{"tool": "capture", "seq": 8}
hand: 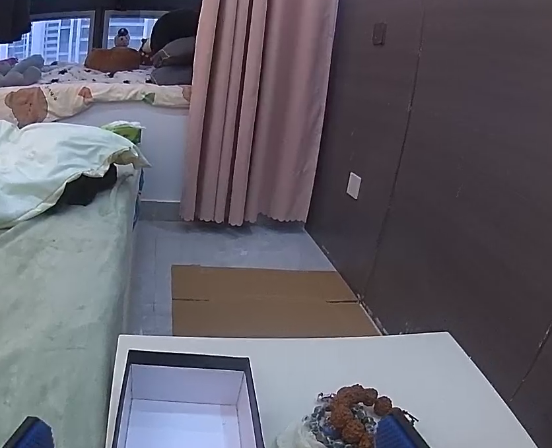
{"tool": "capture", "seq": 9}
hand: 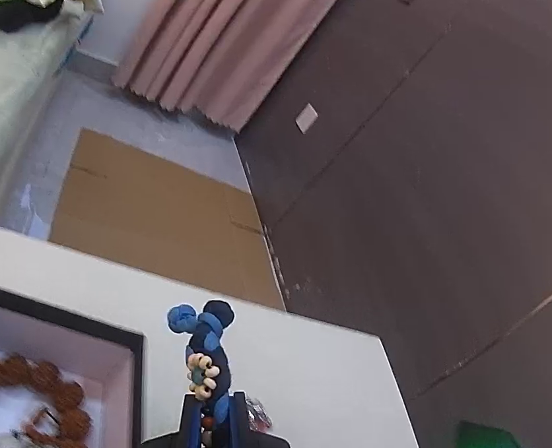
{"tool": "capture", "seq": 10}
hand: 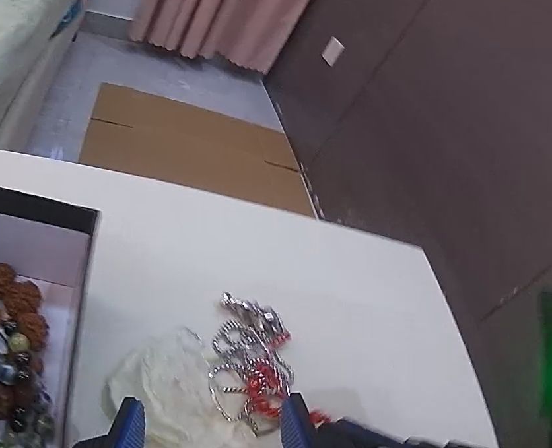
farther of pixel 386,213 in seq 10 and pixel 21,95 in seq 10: pixel 386,213 in seq 10
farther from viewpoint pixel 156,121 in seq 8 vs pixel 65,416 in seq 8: pixel 156,121 in seq 8
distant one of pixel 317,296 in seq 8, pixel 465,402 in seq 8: pixel 317,296 in seq 8
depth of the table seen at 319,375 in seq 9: 362 mm
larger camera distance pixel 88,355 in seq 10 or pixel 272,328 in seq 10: pixel 272,328 in seq 10
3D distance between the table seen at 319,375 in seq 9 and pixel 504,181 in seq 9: 661 mm
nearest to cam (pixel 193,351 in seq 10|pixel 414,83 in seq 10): pixel 193,351 in seq 10
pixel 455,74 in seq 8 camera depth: 1031 mm
